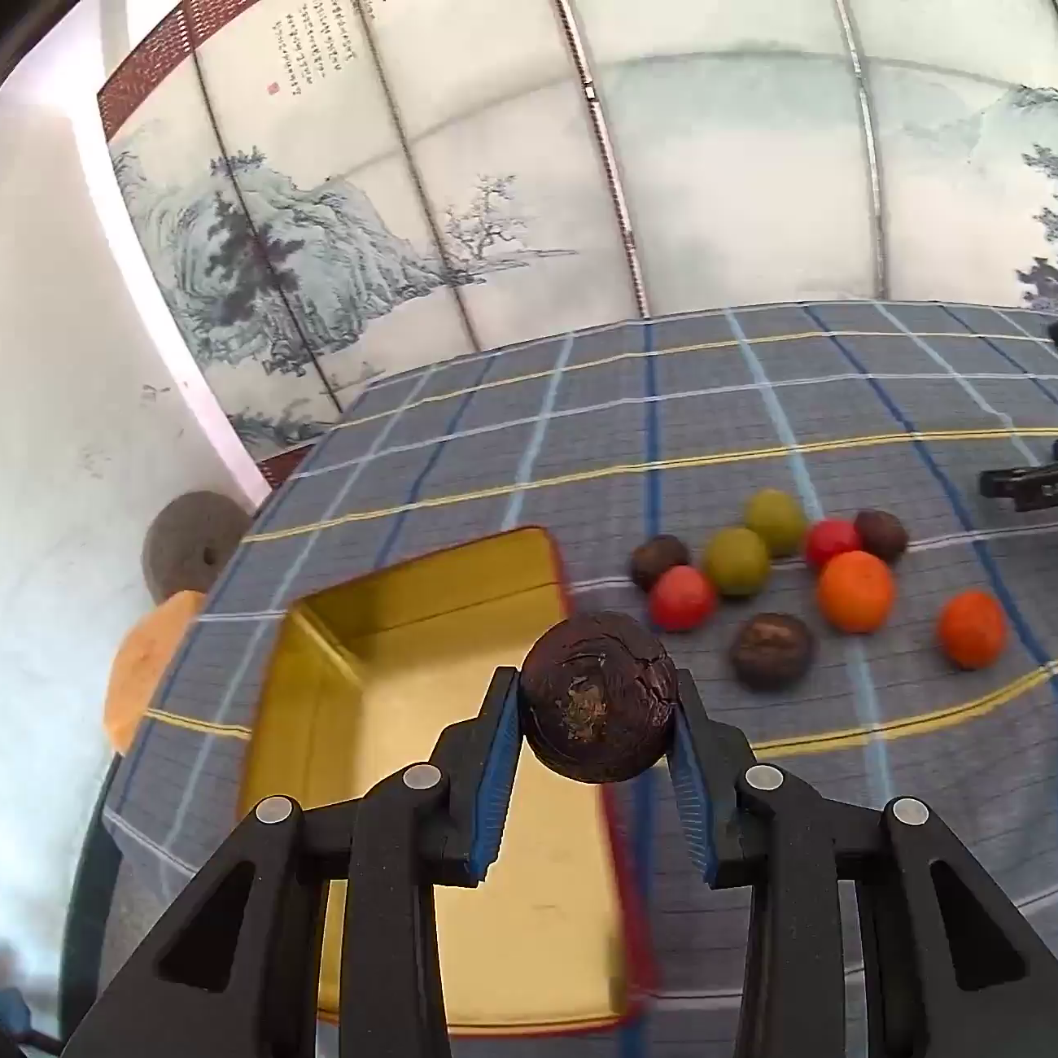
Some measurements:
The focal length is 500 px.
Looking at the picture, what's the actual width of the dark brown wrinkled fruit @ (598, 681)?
Approximately 0.035 meters.
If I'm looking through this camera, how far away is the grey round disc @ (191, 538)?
Its depth is about 1.226 meters.
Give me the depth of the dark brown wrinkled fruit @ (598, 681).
The camera is 0.103 meters from the dark brown wrinkled fruit @ (598, 681).
